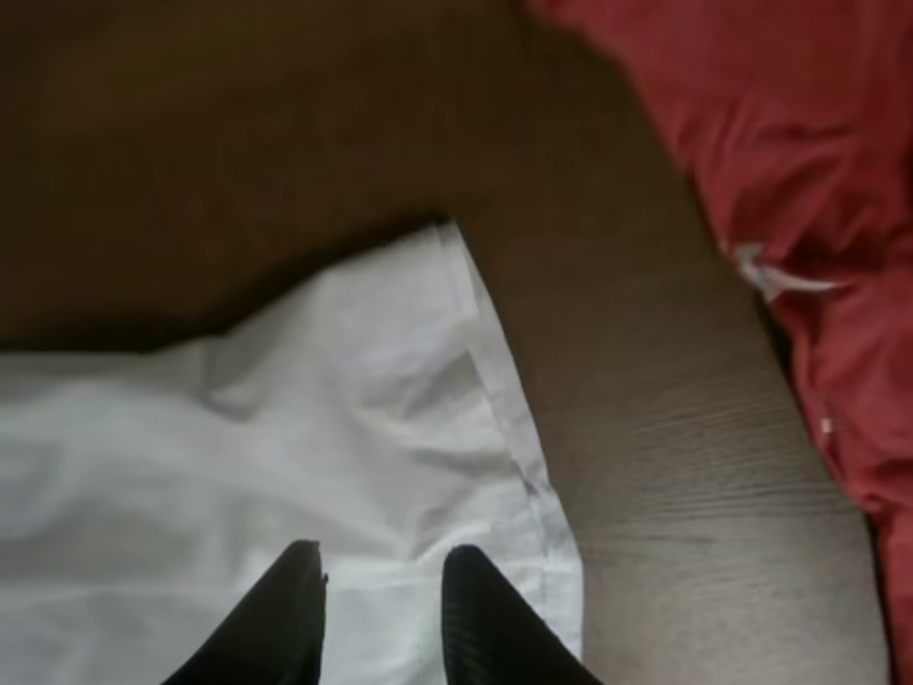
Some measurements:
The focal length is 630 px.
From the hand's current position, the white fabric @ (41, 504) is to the left.
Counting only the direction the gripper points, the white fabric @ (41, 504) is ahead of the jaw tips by 7 in.
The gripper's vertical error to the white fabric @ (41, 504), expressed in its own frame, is 5 in down.
